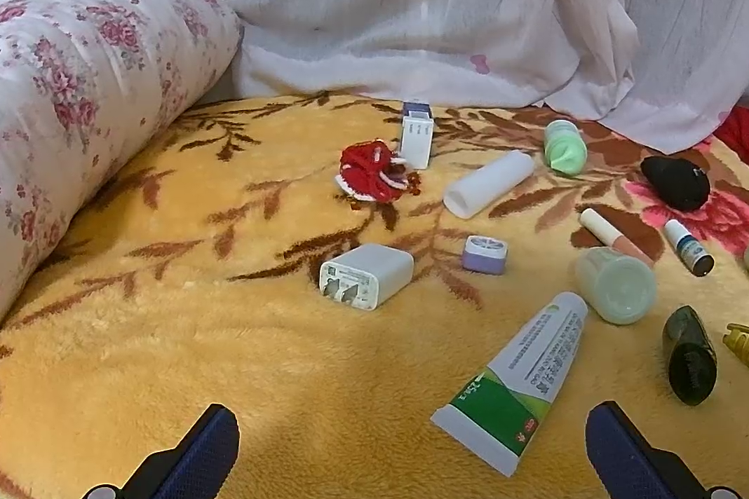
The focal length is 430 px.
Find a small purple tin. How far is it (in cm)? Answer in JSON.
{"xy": [486, 254], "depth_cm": 29.8}
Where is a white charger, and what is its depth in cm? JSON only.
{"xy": [366, 276], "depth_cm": 24.2}
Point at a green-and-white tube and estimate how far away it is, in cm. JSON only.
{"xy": [516, 386], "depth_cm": 17.5}
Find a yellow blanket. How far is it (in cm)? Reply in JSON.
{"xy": [144, 340], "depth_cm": 20.7}
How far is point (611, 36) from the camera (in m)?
0.48
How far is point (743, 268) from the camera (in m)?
0.34
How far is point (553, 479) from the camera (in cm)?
15.6
